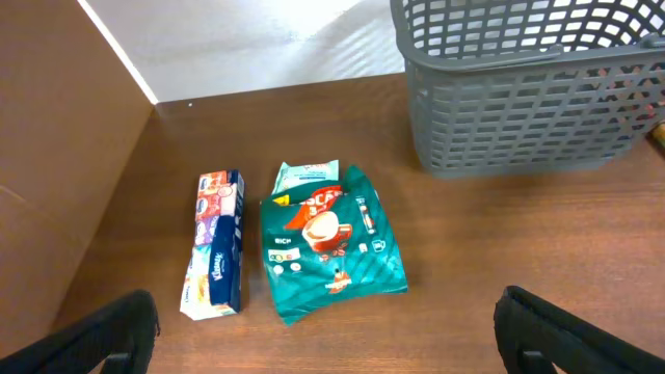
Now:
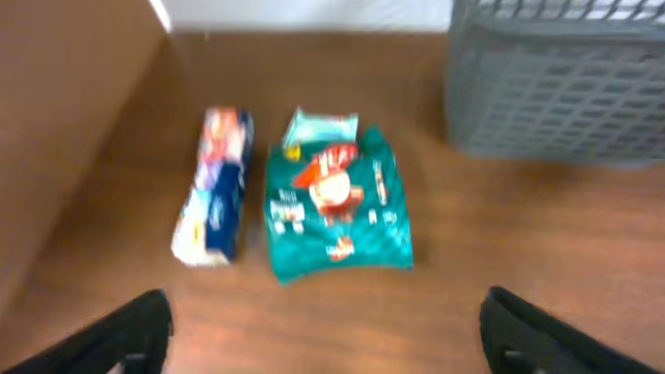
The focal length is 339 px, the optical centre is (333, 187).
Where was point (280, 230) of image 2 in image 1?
[279, 272]
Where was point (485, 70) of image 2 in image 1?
[437, 103]
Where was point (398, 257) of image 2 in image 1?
[392, 281]
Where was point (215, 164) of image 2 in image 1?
[211, 220]
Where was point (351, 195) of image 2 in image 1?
[340, 229]
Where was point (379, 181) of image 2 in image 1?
[364, 212]
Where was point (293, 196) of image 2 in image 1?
[287, 239]
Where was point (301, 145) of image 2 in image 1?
[289, 191]
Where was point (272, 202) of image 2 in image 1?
[268, 247]
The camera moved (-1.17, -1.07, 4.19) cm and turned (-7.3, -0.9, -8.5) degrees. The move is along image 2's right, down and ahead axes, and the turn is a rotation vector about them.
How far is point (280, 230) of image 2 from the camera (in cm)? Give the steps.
Match in image 1: (279, 272)
Lens distortion: small
With the camera's turn undone = (279, 272) rotated by (7.3, 0.9, 8.5) degrees = (277, 219)
Parallax in y = 219 - 230 = -11 px
Pixels from centre = 219 - 187 = 32 px
Depth = (focal length * move down - pixels from centre * move ahead) / parallax = (339 * (-1.07) - 32 * 4.19) / (-11) = (-362.73 - 134.08) / (-11) = -496.81 / (-11) = 45.2 cm
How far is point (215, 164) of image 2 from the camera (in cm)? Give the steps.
Match in image 1: (211, 220)
Lens distortion: small
With the camera's turn undone = (211, 220) rotated by (7.3, 0.9, 8.5) degrees = (217, 159)
Parallax in y = 159 - 164 = -5 px, too small to triangulate
Estimated depth: about 53.4 cm
